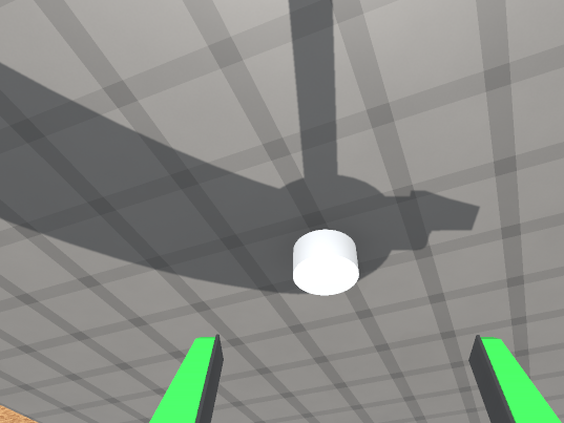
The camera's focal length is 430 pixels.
[request] Are my finger tips less than 14 cm off from the cap seen at (325, 262)? Answer yes or no.
[reply] yes
[request] Are my finger tips less than 30 cm off from pixel (359, 322)? Answer yes or no.
[reply] yes
[request] Are my finger tips less than 11 cm off from pixel (519, 199)? Answer yes or no.
[reply] no
